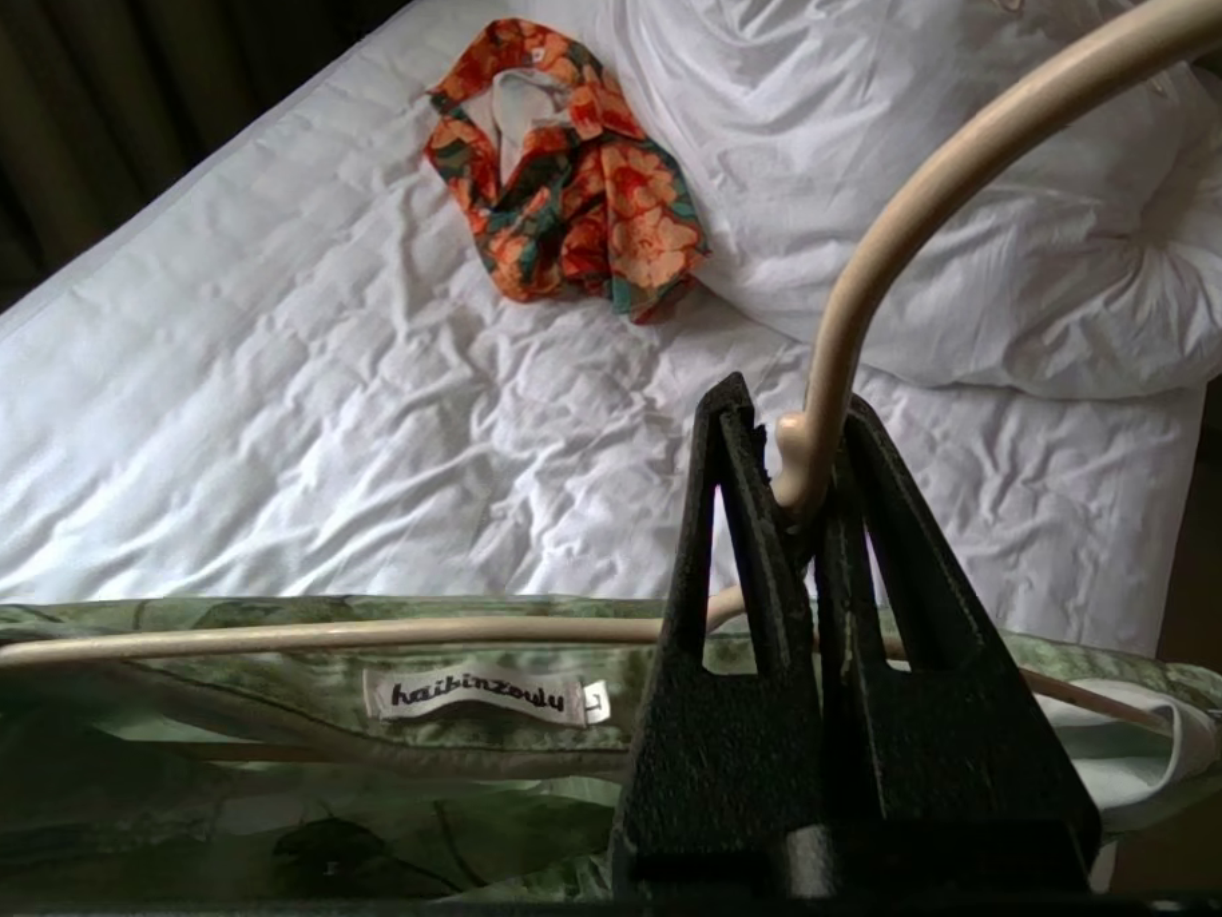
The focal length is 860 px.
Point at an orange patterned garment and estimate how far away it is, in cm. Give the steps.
Location: (567, 186)
Endpoints: (469, 225), (642, 132)
Size in pixels = sqrt((642 - 469)**2 + (225 - 132)**2) = 196 px
Real size ~ 22.3 cm
Distance from the camera = focal length * real size / size in pixels = 860 * 22.3 / 196 = 97.8 cm
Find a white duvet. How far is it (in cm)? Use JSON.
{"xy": [265, 411], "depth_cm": 82.9}
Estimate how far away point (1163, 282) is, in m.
0.958
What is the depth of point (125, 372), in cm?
82.3
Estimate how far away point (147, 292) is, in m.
0.872
